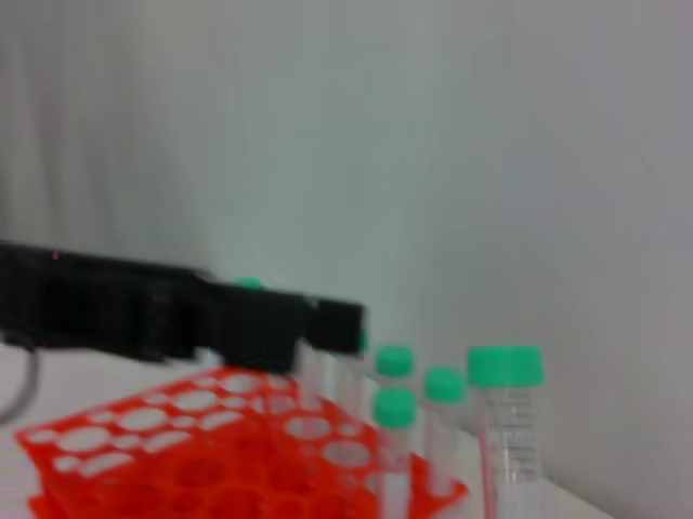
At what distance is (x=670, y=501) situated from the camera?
0.396 m

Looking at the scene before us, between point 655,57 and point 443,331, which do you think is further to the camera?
point 443,331

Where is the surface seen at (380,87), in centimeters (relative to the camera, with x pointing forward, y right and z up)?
(51.0, 2.1, 13.5)

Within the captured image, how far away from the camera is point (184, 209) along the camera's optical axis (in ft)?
2.535

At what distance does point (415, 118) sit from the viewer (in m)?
0.490

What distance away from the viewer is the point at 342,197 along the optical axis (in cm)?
56.6

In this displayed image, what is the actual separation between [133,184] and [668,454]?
69.3 centimetres

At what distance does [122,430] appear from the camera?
0.404 meters

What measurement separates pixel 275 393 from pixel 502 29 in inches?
11.24

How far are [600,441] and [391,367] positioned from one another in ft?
0.531

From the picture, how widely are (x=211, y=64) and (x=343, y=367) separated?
1.332 feet

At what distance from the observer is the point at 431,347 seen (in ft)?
1.713

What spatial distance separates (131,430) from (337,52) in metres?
0.329

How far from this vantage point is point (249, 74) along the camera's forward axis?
2.069 feet

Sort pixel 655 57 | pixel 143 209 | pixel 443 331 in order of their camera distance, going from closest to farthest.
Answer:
pixel 655 57 → pixel 443 331 → pixel 143 209

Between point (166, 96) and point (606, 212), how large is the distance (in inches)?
21.08

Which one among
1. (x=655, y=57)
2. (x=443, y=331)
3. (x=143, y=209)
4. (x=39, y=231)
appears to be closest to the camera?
(x=655, y=57)

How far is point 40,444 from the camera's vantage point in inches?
14.87

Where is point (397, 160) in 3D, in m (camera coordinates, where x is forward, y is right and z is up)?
(0.511, 0.034, 0.079)

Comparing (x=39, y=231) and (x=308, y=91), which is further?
(x=39, y=231)

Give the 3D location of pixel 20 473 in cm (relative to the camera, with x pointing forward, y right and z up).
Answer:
(44.0, -22.2, -14.1)

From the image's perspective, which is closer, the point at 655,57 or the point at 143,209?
the point at 655,57

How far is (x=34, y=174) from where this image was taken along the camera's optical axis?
3.657 ft
